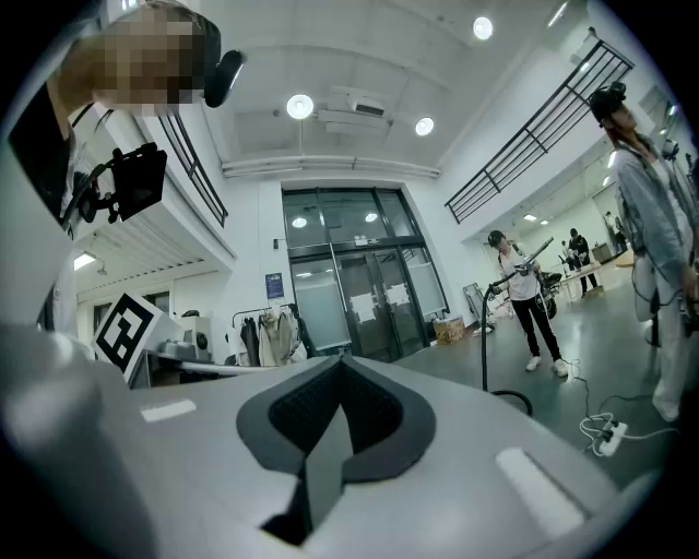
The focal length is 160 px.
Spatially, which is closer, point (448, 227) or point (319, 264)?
point (319, 264)

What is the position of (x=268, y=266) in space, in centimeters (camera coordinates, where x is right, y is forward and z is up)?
(-146.3, 288.1, 15.5)

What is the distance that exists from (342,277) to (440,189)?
4.653m

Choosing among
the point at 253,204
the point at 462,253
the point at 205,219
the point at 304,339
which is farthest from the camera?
the point at 462,253

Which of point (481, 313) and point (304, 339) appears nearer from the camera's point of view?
point (304, 339)

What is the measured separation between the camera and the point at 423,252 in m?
4.309

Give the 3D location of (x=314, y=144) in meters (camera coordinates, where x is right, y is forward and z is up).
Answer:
(-0.892, 3.713, 3.507)

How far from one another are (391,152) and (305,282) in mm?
4838

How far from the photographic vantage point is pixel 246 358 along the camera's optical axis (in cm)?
200.7

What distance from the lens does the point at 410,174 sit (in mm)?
4652

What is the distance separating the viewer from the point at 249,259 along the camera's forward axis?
283.2 cm

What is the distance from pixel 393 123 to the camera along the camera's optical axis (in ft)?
11.713

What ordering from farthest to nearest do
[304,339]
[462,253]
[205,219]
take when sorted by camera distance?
[462,253]
[304,339]
[205,219]

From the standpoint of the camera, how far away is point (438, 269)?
4.012 meters

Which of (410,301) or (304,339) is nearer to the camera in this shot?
(304,339)

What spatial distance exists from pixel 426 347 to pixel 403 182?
15.517 feet

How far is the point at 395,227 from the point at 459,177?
2.637m

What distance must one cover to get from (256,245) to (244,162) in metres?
2.096

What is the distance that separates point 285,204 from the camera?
12.600 ft

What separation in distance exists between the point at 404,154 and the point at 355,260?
13.723 feet

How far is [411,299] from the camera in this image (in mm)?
3693

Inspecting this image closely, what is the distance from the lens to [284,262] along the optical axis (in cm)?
299.3

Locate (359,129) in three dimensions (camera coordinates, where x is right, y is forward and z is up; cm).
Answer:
(30.5, 323.9, 354.7)
